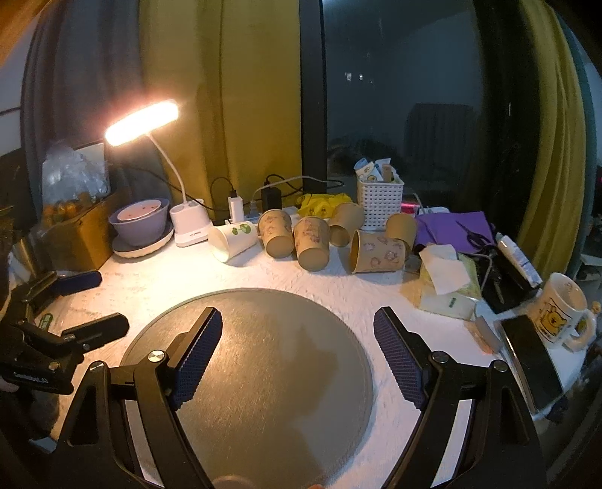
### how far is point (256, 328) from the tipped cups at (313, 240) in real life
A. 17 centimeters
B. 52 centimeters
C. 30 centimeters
A. 17 centimeters

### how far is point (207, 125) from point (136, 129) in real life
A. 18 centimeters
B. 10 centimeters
A. 18 centimeters

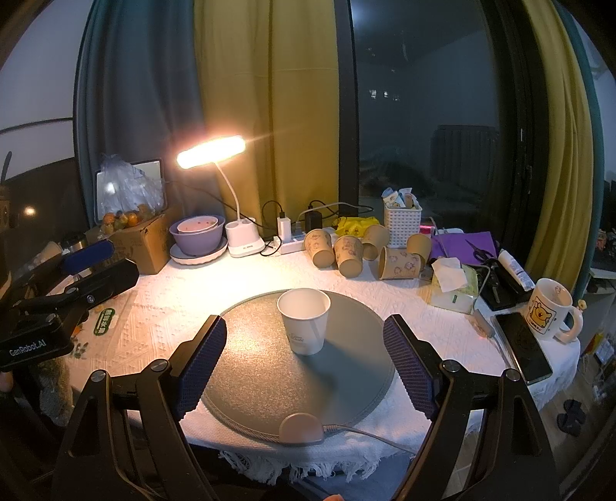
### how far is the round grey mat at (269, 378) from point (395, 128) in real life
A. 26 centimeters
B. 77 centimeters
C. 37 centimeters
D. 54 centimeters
B. 77 centimeters

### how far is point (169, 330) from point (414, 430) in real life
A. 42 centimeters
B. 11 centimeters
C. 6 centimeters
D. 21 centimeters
A. 42 centimeters

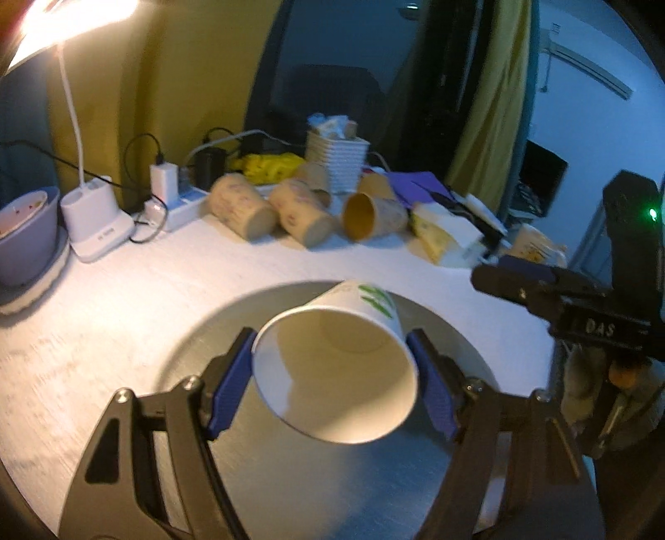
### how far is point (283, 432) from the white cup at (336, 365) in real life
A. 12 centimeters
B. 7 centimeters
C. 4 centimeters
B. 7 centimeters

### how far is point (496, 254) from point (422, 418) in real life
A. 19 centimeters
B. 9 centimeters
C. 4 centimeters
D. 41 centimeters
D. 41 centimeters

